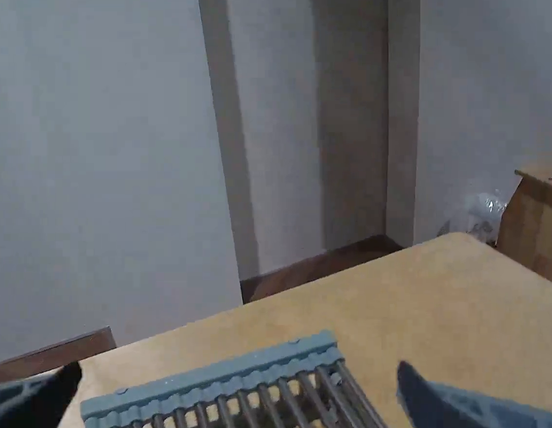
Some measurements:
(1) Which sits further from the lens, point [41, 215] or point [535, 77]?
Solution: Point [535, 77], by depth.
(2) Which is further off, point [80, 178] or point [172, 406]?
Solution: point [80, 178]
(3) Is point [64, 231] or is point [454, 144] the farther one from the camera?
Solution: Point [454, 144] sits farther back.
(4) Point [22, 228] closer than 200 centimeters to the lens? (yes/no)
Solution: Yes
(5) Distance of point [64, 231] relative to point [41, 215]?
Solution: That's roughly 10 centimeters.
